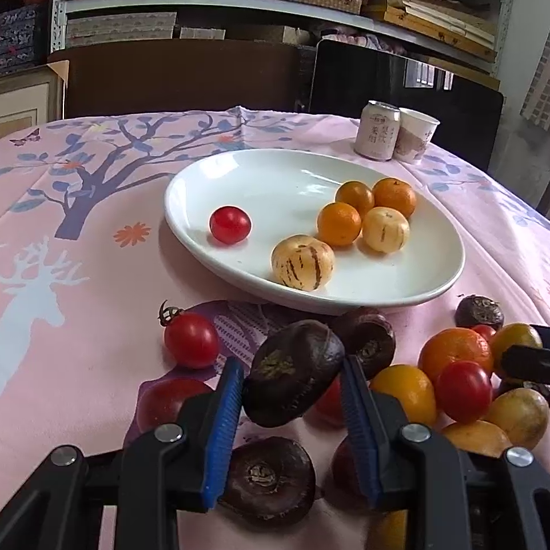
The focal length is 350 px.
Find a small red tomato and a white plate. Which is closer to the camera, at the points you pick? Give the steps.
Small red tomato: at (230, 224), depth ~ 25.6 cm
White plate: at (281, 188), depth ~ 36.2 cm
Comparison: 25.6 < 36.2
Closer to the camera: small red tomato
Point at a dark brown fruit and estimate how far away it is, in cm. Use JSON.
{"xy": [271, 473], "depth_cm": 12.7}
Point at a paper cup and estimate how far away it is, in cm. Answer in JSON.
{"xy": [417, 127], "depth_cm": 50.7}
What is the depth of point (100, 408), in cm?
15.3
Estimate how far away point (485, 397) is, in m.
0.144
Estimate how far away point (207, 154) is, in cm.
44.7
